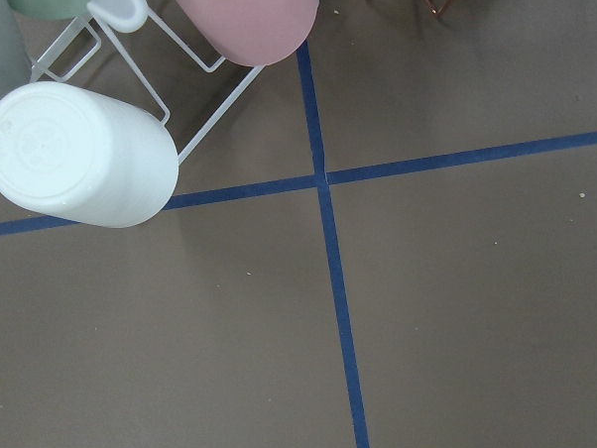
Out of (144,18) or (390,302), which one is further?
(390,302)

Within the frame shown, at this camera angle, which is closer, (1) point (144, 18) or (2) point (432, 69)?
(1) point (144, 18)

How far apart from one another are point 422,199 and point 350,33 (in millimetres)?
137

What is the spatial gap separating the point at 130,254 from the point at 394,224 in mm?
202

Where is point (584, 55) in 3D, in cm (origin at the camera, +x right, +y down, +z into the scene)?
(21.6, -12.8, 34.8)

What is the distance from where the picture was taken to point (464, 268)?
0.350m

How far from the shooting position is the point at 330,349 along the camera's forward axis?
13.83 inches

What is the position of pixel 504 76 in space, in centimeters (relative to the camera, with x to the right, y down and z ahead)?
(15.5, -11.1, 34.8)

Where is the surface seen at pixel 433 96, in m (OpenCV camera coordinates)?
(0.102, -0.096, 0.349)

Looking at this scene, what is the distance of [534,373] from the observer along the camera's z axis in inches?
13.80

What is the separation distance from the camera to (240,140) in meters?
0.350

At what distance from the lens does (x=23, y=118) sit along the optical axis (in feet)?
0.630

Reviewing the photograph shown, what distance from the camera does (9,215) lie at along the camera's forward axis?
0.353m

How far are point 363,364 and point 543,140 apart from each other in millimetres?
217

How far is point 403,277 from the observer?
1.149 ft

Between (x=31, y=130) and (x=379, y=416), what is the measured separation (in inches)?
11.82

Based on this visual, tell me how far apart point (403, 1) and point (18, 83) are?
27.0 cm

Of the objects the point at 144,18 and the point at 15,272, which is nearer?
the point at 144,18

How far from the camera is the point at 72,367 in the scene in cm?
35.2

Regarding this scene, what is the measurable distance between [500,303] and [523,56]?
187 mm

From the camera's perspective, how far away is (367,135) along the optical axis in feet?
1.146
